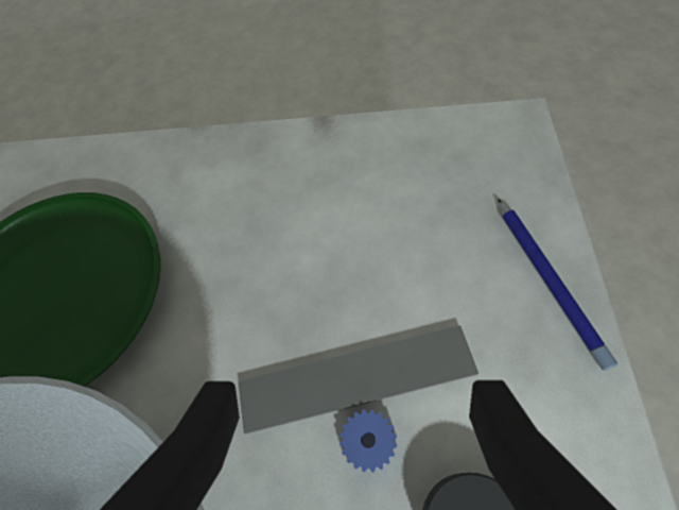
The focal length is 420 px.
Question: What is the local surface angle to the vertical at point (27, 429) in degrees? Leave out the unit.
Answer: 33

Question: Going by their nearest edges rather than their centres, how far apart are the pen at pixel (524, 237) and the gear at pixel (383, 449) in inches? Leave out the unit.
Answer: 5

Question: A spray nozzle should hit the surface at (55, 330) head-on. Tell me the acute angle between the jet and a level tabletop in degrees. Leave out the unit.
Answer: 90

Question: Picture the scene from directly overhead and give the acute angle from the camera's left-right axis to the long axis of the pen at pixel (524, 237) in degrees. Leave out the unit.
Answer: 71

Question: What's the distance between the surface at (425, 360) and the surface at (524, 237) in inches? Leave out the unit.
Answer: 4

